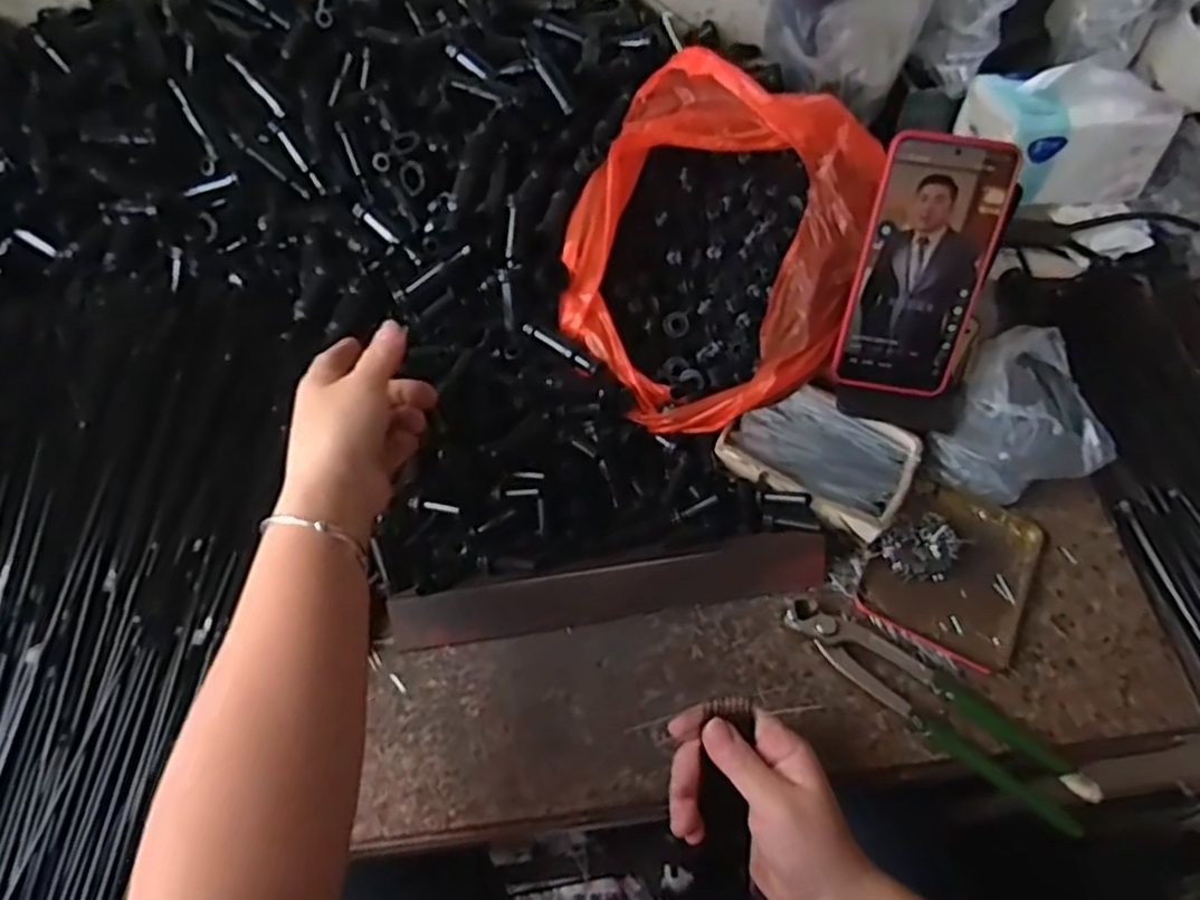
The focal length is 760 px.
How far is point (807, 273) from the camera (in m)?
0.468
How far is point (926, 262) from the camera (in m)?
0.486
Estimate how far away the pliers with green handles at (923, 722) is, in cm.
46.9
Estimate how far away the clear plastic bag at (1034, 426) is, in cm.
54.5
